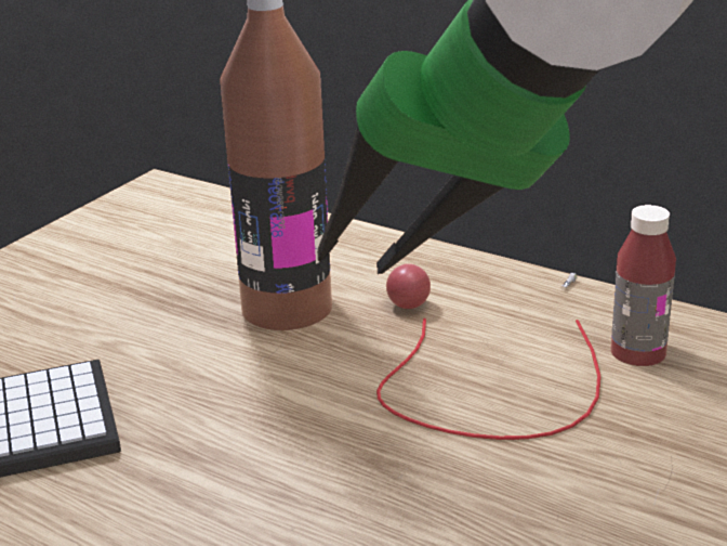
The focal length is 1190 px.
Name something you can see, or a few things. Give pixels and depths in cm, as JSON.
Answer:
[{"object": "ball", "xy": [408, 286], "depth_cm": 111.5}, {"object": "bottle", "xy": [644, 289], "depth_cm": 100.5}]

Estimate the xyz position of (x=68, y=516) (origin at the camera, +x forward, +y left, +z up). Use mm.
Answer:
(885, 220, -181)

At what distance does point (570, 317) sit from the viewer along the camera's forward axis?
1117 millimetres

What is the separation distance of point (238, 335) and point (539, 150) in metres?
0.542

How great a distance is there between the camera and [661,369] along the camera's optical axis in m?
1.034

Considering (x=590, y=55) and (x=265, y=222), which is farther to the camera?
(x=265, y=222)

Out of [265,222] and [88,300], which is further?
[88,300]

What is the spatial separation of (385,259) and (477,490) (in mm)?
245

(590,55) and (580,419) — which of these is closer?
(590,55)

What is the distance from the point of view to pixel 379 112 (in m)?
0.603

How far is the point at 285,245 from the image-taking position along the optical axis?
1072mm

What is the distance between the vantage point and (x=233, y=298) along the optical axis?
3.840 feet

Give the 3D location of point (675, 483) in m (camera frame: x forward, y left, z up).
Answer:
(0.898, -0.234, -0.158)

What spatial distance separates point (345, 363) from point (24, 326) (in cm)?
32.0

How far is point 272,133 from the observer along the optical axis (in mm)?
1021

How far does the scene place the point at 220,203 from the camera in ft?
4.495

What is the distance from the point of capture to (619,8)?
496mm

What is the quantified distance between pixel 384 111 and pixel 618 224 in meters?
2.288
